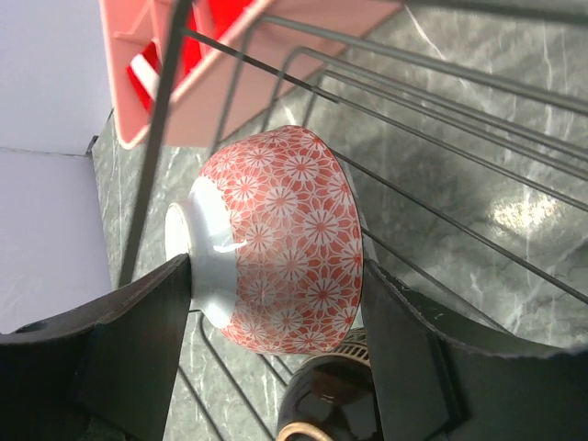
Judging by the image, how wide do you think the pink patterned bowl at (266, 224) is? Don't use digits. six centimetres
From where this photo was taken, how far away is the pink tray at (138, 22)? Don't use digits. thirty-one centimetres
